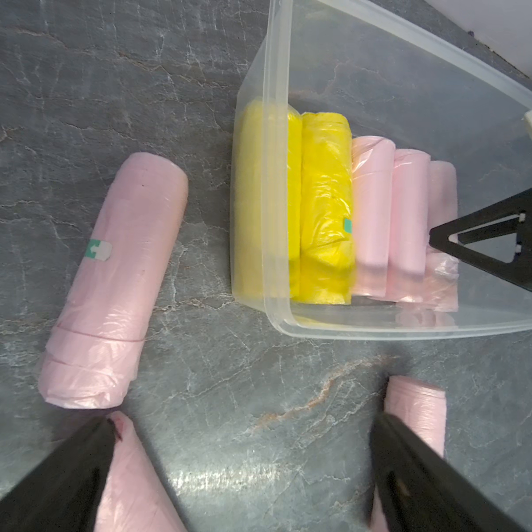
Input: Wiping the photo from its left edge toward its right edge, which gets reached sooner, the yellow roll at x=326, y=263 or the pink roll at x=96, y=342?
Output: the pink roll
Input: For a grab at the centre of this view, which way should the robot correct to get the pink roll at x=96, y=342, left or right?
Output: left
